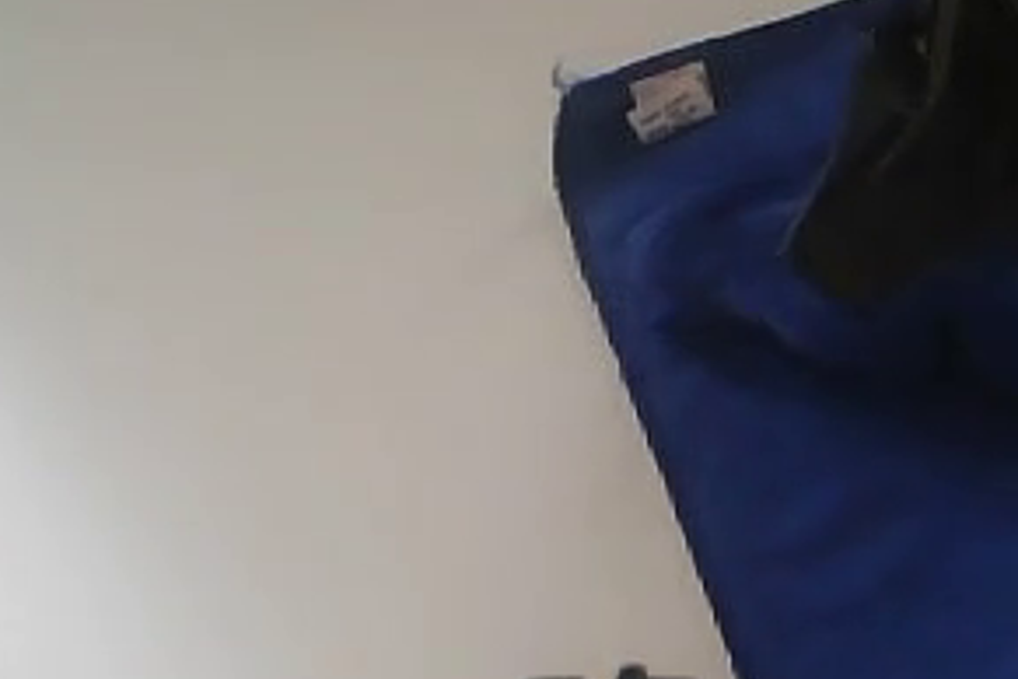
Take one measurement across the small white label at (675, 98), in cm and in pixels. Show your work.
True size ≈ 2.7 cm
Endpoints: (626, 117), (708, 87)
Apparent size = √((708 − 626)² + (117 − 87)²) = 87 px
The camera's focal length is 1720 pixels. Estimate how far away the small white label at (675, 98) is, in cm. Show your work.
Depth = focal length × true size / apparent size = 1720 × 2.7 / 87 = 53.4 cm
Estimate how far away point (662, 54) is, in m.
0.538
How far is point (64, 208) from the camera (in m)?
0.586
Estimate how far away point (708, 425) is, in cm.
43.9
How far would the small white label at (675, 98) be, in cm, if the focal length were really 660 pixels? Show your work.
Depth = focal length × true size / apparent size = 660 × 2.7 / 87 = 20.5 cm
